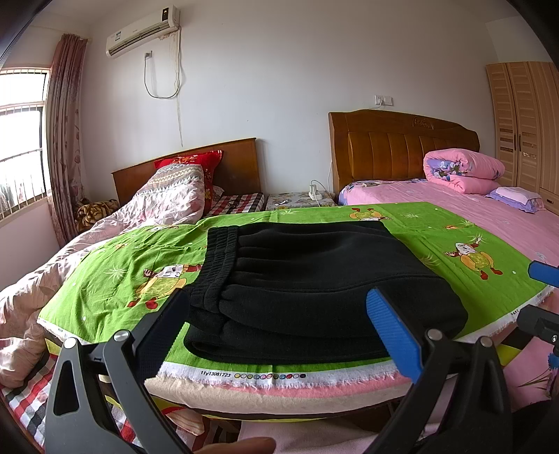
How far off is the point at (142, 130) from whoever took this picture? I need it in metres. About 1.55 metres.
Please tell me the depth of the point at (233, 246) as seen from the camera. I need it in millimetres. Roughly 281 millimetres.
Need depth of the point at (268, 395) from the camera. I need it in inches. 6 inches from the camera.
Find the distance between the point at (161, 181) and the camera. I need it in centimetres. Its depth is about 136 centimetres.
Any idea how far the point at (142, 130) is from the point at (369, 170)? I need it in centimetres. The distance is about 203 centimetres.
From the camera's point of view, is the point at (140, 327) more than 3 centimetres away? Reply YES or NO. YES
